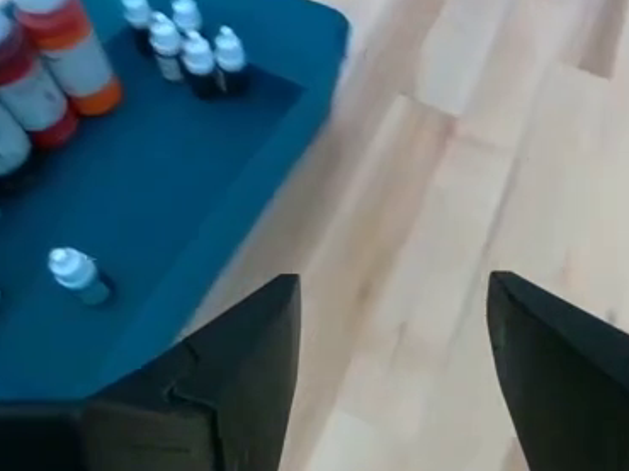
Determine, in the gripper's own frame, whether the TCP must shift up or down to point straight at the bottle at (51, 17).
up
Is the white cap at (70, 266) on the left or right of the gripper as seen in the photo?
left
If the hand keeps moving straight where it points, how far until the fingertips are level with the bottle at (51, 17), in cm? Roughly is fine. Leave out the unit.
21
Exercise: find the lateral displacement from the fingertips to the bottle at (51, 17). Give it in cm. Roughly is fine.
left by 17
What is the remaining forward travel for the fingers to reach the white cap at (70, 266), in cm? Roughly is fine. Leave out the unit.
14
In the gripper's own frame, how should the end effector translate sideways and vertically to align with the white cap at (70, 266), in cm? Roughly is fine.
left by 14 and down by 6
